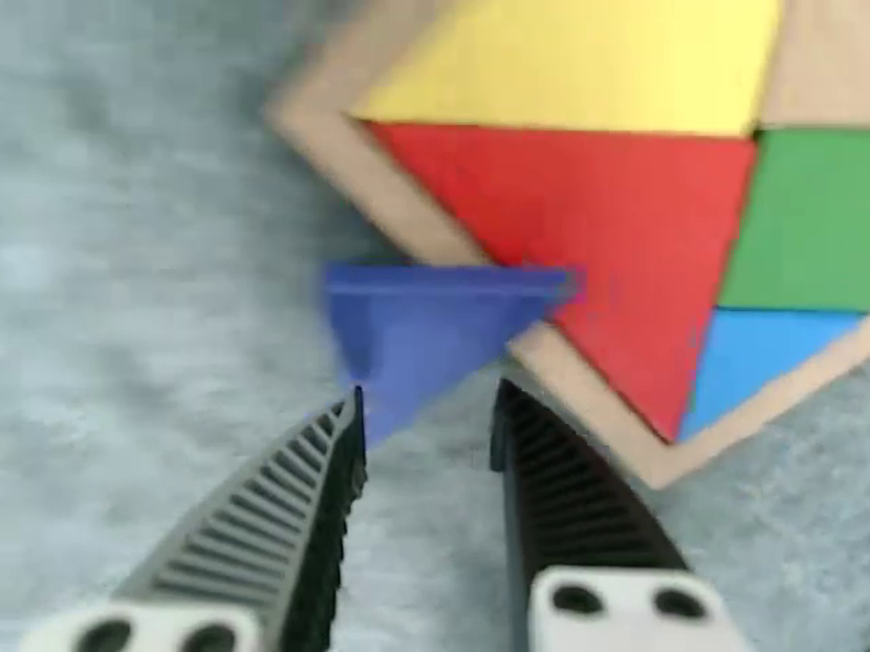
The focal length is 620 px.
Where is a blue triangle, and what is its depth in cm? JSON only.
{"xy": [415, 329], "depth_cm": 12.1}
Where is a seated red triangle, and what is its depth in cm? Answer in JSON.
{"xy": [635, 209], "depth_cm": 10.9}
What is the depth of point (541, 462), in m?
0.104
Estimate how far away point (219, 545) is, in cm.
8.6
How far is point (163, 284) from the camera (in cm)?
12.2
